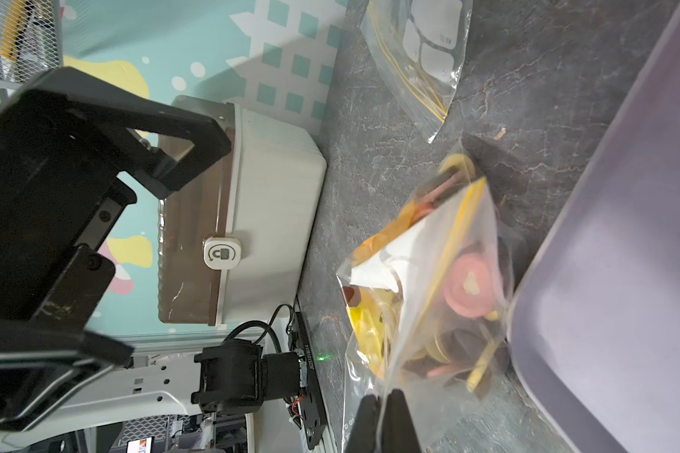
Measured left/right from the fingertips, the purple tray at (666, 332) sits 0.108 m right.
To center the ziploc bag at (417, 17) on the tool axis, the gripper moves 0.026 m right and 0.126 m up.
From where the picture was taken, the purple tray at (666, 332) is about 0.115 m away.
